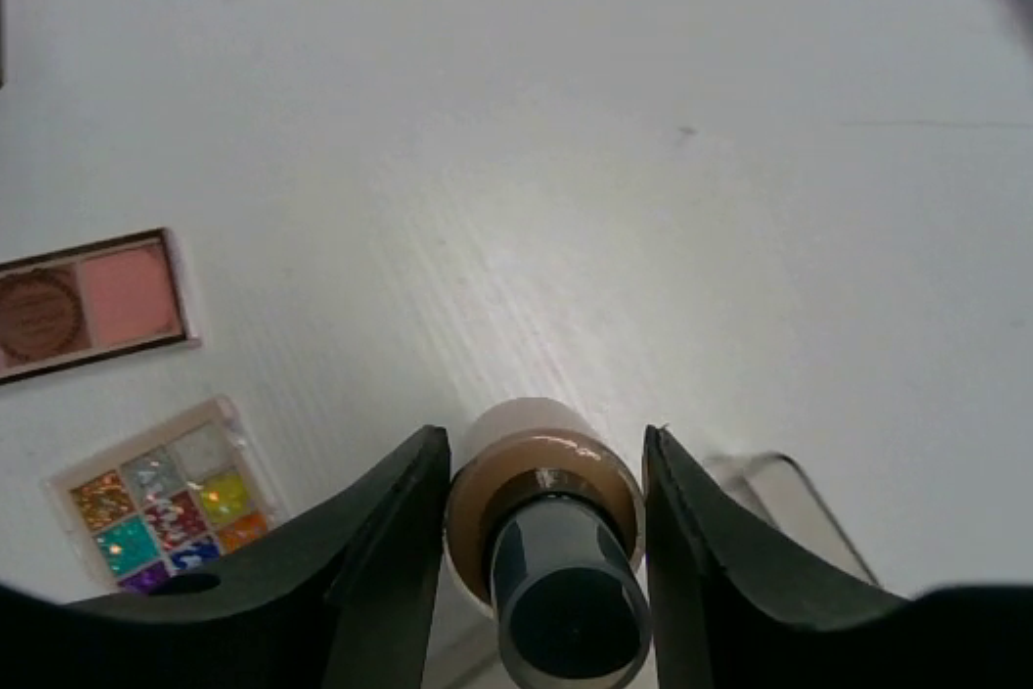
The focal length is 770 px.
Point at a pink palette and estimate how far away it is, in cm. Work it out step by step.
Location: (77, 306)
Endpoints: (49, 253), (74, 365)
Size in the image = √((74 − 49)² + (365 − 253)²) = 115 px
Real size ≈ 4.5 cm
Distance = focal length × real size / size in the image = 770 × 4.5 / 115 = 30.1 cm
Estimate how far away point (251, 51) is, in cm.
31.3
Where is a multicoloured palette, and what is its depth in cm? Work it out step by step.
Location: (169, 502)
Endpoints: (85, 543), (249, 461)
Size in the image = √((249 − 85)² + (543 − 461)²) = 183 px
Real size ≈ 6.6 cm
Distance = focal length × real size / size in the image = 770 × 6.6 / 183 = 27.8 cm
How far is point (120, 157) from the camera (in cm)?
30.1
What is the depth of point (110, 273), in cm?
29.0
